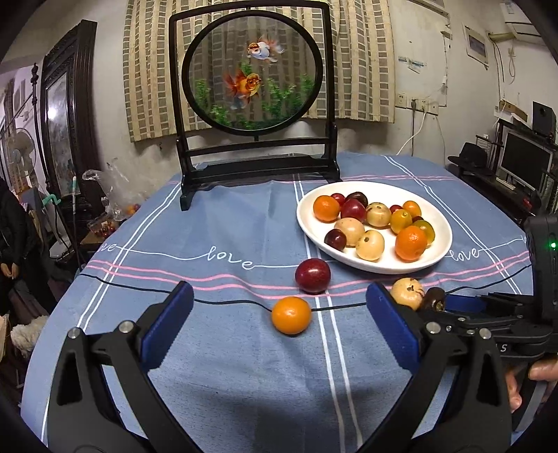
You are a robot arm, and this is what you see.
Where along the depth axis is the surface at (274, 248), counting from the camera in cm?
29.9 cm
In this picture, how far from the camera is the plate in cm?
23.2 cm
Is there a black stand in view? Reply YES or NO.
YES
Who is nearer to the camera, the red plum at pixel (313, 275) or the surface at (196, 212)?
the red plum at pixel (313, 275)
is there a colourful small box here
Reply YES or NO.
NO
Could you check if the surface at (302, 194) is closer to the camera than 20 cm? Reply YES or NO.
NO
